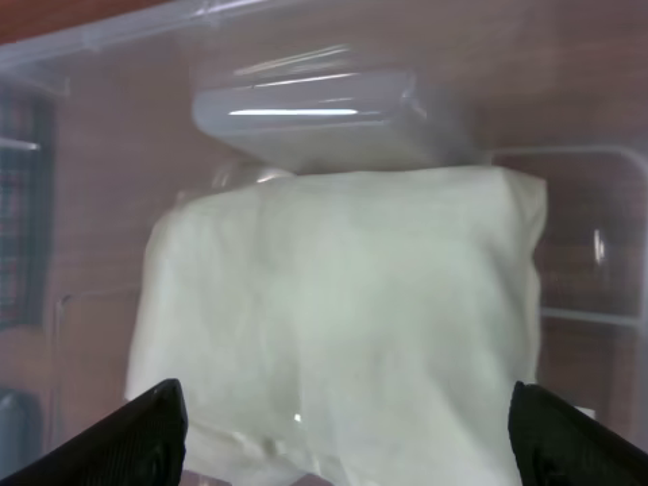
Prompt: In the left-right direction, how far is the container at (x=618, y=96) from the fingers?
Response: Compared with the fingertips, the container sits off to the side by 11.5 cm to the right.

Prompt: The container - up or down from the tool axis in the wrist image?
Response: In the camera picture, the vertical way to aim at the container is up.

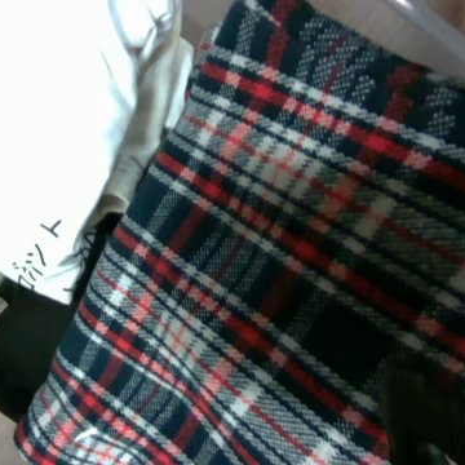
Prompt: In the left-right direction, how far is the plaid cloth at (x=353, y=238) from the fingers?
Response: Compared with the fingertips, the plaid cloth sits off to the side by 5.2 cm to the right.

Prompt: The plaid cloth - up or down from the tool axis in the wrist image?
Response: In the camera picture, the vertical way to aim at the plaid cloth is up.

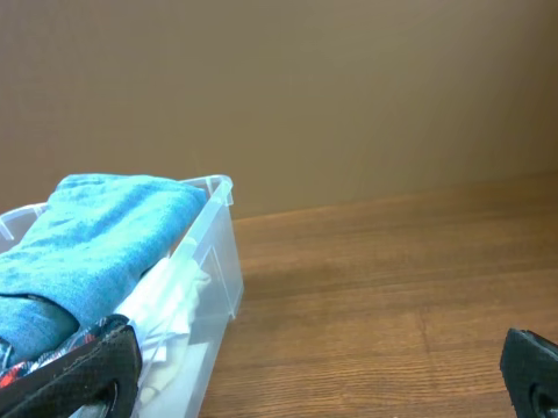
Prompt: In the left-right direction, how far is the blue cloth at (x=115, y=220) from the fingers?
Response: Compared with the fingertips, the blue cloth at (x=115, y=220) sits off to the side by 20.8 cm to the left.

